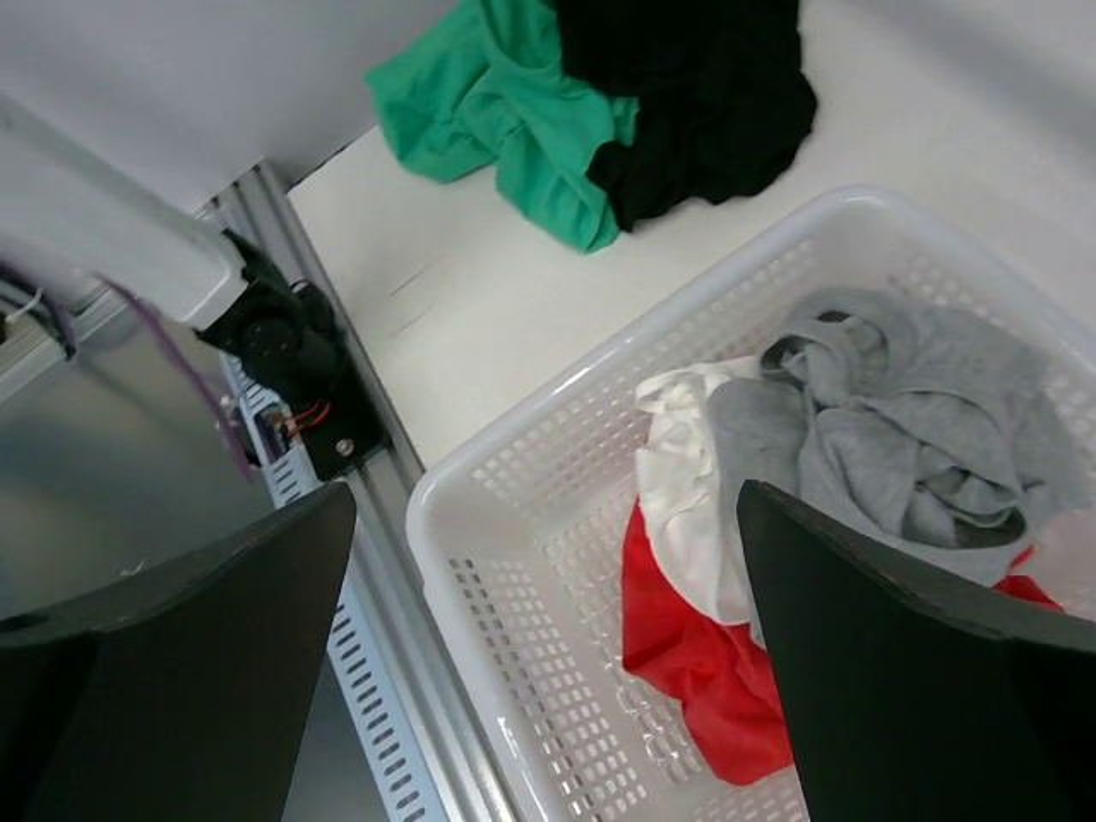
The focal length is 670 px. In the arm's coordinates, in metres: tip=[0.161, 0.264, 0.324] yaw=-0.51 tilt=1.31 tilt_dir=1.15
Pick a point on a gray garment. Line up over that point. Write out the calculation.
Gray garment: pixel (899, 411)
Spot straight below the gripper: (694, 626)
Gap right in the picture ≈ 0.107 m
Gap up in the picture ≈ 0.075 m
Picture right, in the arm's axes = (cos(yaw), sin(yaw)) = (cos(-0.51), sin(-0.51)) = (0.873, -0.488)
Picture up, in the arm's axes = (-sin(yaw), cos(yaw)) = (0.488, 0.873)
Move = gap right × picture right + gap up × picture up = 0.107 × (0.873, -0.488) + 0.075 × (0.488, 0.873) = (0.130, 0.013) m
New position = tip + move = (0.161, 0.264) + (0.130, 0.013) = (0.291, 0.277) m
Distance to move = √(0.130² + 0.013²) = 0.131 m
Lined up already (within 0.02 m)? 0.131 ≥ 0.02, so no
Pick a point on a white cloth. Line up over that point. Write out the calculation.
White cloth: pixel (697, 557)
Spot straight below the gripper: (694, 626)
Gap right in the picture ≈ 0.011 m
Gap up in the picture ≈ 0.027 m
Picture right, in the arm's axes = (cos(yaw), sin(yaw)) = (cos(-0.51), sin(-0.51)) = (0.873, -0.488)
Picture up, in the arm's axes = (-sin(yaw), cos(yaw)) = (0.488, 0.873)
Move = gap right × picture right + gap up × picture up = 0.011 × (0.873, -0.488) + 0.027 × (0.488, 0.873) = (0.023, 0.018) m
New position = tip + move = (0.161, 0.264) + (0.023, 0.018) = (0.184, 0.282) m
Distance to move = √(0.023² + 0.018²) = 0.029 m
Lined up already (within 0.02 m)? 0.029 ≥ 0.02, so no
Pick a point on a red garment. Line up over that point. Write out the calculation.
Red garment: pixel (702, 663)
Spot straight below the gripper: (694, 626)
Gap right in the picture ≈ 0.003 m
Gap up in the picture ≈ -0.020 m
Picture right, in the arm's axes = (cos(yaw), sin(yaw)) = (cos(-0.51), sin(-0.51)) = (0.873, -0.488)
Picture up, in the arm's axes = (-sin(yaw), cos(yaw)) = (0.488, 0.873)
Move = gap right × picture right + gap up × picture up = 0.003 × (0.873, -0.488) + (-0.020) × (0.488, 0.873) = (-0.007, -0.019) m
New position = tip + move = (0.161, 0.264) + (-0.007, -0.019) = (0.154, 0.245) m
Distance to move = √((-0.007)² + (-0.019)²) = 0.02025 m
Lined up already (within 0.02 m)? 0.02025 ≥ 0.02, so no
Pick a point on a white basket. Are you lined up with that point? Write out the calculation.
White basket: pixel (516, 523)
Spot straight below the gripper: (694, 626)
Gap right in the picture ≈ -0.117 m
Gap up in the picture ≈ 0.073 m
Picture right, in the arm's axes = (cos(yaw), sin(yaw)) = (cos(-0.51), sin(-0.51)) = (0.873, -0.488)
Picture up, in the arm's axes = (-sin(yaw), cos(yaw)) = (0.488, 0.873)
Move = gap right × picture right + gap up × picture up = -0.117 × (0.873, -0.488) + 0.073 × (0.488, 0.873) = (-0.067, 0.121) m
New position = tip + move = (0.161, 0.264) + (-0.067, 0.121) = (0.094, 0.385) m
Distance to move = √((-0.067)² + 0.121²) = 0.138 m
Lined up (within 0.02 m)? 0.138 ≥ 0.02, so no
